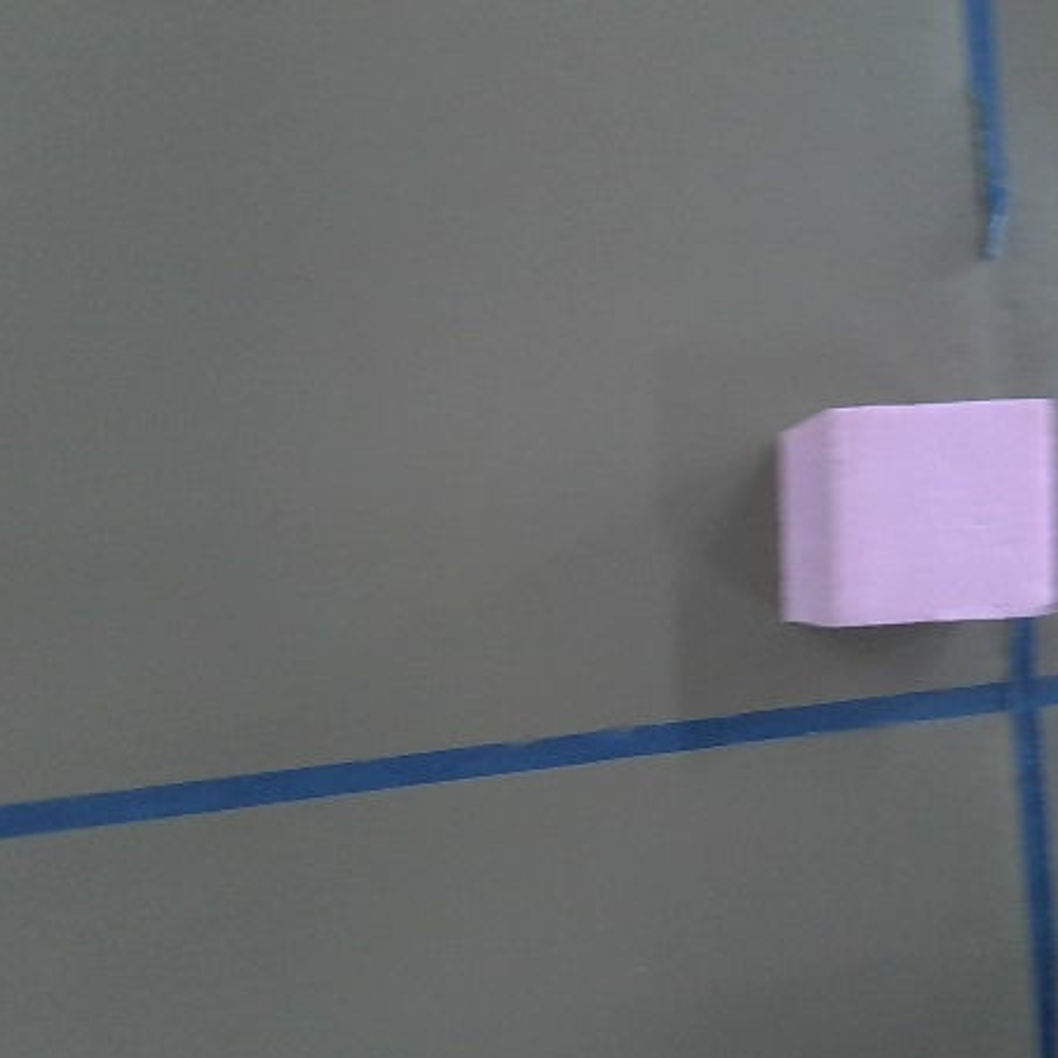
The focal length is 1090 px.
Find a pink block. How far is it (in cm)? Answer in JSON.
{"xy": [918, 510], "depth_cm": 29.6}
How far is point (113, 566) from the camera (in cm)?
32.8
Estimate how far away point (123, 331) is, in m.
0.33
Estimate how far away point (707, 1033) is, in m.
0.34
